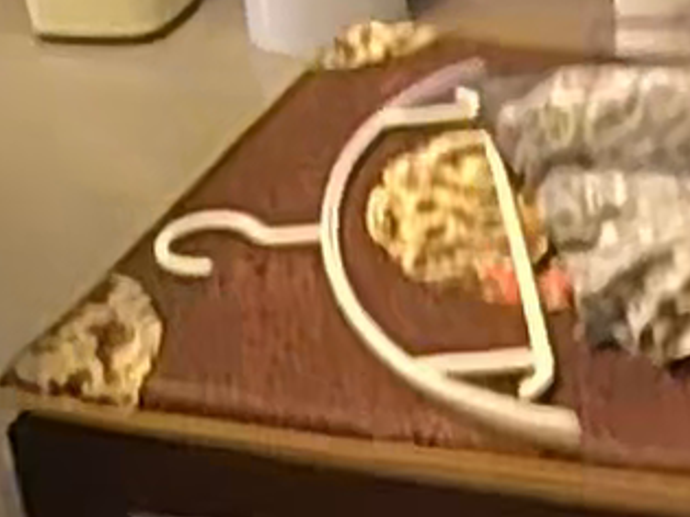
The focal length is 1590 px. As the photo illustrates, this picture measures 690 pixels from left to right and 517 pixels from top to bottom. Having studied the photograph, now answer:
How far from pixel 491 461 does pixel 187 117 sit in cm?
171.0

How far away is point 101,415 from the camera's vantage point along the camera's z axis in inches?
29.29

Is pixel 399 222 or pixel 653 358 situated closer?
pixel 653 358

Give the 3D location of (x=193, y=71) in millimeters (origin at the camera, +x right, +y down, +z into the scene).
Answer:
(-227, -281, 2423)

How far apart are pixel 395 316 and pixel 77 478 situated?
0.625 feet

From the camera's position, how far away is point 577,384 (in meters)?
0.722

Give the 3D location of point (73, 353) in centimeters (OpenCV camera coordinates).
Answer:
(-13.0, 4.6, 76.3)

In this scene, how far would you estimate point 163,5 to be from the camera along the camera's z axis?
2.472 meters

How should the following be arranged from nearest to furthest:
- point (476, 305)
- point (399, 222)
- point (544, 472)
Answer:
1. point (544, 472)
2. point (476, 305)
3. point (399, 222)

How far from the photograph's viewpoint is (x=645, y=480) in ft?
2.219

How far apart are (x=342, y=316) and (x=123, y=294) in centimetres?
11.8

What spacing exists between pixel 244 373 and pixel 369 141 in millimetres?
249

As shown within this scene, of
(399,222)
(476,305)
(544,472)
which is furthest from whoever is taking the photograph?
(399,222)

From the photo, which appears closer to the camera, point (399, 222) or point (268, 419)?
point (268, 419)

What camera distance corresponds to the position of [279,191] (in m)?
0.908

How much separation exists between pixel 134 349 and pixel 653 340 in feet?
0.810

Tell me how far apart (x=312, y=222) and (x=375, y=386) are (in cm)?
16.4

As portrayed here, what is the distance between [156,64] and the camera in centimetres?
244.3

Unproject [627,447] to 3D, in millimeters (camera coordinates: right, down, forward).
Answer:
(122, 82, 684)

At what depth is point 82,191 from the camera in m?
2.293

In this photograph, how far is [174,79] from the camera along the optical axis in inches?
94.57

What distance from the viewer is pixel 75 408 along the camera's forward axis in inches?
29.44

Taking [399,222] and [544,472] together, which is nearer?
[544,472]
